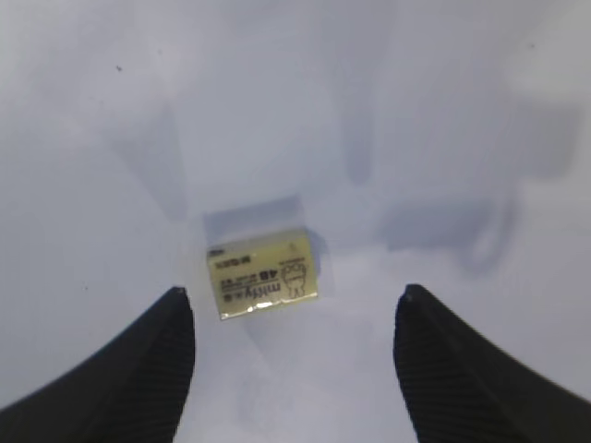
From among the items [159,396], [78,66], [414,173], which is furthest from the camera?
[414,173]

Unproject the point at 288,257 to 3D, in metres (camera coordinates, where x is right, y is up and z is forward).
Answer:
(-0.003, -0.017, 0.139)

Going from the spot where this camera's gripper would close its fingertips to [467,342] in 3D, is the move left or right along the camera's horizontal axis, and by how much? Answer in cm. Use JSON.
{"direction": "right", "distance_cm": 3.4}

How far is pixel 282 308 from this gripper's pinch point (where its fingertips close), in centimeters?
3.5

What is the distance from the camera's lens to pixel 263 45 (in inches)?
5.13

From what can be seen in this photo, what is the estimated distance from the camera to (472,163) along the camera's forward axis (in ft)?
0.492

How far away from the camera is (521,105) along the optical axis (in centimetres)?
14.7

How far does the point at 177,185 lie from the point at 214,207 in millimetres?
13

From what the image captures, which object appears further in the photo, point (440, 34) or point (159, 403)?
point (440, 34)

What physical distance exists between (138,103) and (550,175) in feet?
0.443

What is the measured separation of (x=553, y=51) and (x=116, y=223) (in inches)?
5.75

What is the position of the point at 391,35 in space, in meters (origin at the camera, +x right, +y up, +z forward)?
(0.028, 0.050, 0.135)

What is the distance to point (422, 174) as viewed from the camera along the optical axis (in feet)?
0.487

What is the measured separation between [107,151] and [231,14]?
0.053 meters

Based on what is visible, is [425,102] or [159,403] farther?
[425,102]

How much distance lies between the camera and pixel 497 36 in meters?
0.139

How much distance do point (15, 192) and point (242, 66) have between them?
0.246 ft

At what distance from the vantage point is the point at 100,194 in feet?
0.445

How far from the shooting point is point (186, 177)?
0.138m

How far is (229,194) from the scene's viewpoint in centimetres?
14.1

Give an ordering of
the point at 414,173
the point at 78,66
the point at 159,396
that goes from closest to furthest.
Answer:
the point at 159,396, the point at 78,66, the point at 414,173

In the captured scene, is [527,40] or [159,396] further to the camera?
[527,40]

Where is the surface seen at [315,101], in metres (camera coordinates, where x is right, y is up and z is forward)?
(0.005, 0.031, 0.137)

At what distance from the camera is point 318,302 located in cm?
15.6

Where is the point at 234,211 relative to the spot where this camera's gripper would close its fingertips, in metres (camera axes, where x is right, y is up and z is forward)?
(-0.019, 0.023, 0.022)

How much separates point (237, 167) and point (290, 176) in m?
0.017

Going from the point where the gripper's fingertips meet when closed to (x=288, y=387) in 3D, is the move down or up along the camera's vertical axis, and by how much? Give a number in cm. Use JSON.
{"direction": "down", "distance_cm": 4.1}
